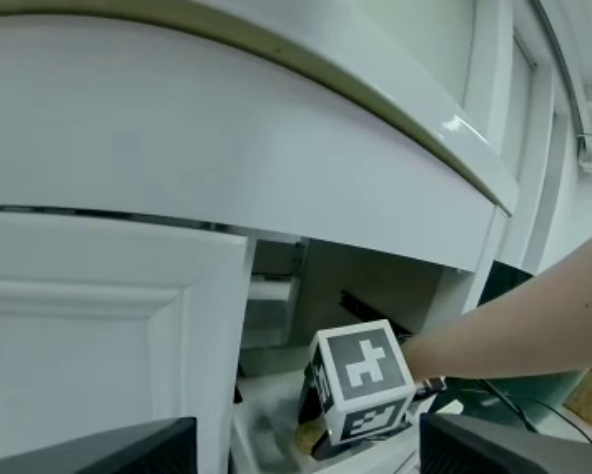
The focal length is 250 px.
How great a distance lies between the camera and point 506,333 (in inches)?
5.63

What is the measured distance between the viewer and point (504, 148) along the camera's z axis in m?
1.388

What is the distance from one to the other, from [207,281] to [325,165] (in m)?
0.094

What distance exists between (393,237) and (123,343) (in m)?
0.193

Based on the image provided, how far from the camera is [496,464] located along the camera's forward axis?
32 mm

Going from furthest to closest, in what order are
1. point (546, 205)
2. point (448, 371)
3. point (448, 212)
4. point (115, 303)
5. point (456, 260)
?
point (546, 205) → point (456, 260) → point (448, 212) → point (448, 371) → point (115, 303)

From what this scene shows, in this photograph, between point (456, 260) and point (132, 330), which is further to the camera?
point (456, 260)

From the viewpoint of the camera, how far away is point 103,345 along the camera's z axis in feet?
0.363

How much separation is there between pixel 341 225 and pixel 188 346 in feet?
0.396

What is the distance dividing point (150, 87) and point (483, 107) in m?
1.480

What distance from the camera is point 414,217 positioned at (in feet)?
0.640

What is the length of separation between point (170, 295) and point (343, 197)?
0.380 ft

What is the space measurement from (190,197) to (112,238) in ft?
0.137

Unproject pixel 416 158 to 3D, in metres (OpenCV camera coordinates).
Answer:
(0.090, -0.063, 0.181)

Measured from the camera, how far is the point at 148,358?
0.123 meters

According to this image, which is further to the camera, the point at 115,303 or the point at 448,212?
the point at 448,212

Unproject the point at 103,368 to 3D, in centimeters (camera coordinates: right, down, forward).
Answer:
(-11.0, 6.7, 11.1)

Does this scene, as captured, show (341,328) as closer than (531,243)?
Yes

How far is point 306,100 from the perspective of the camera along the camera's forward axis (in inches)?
5.33

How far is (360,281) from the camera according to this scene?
1.495 feet

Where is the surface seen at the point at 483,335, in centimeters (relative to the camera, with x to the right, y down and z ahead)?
(14.9, 7.2, 15.8)

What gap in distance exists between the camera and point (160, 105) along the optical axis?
0.107 metres

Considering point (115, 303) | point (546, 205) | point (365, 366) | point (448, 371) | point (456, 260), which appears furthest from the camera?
point (546, 205)
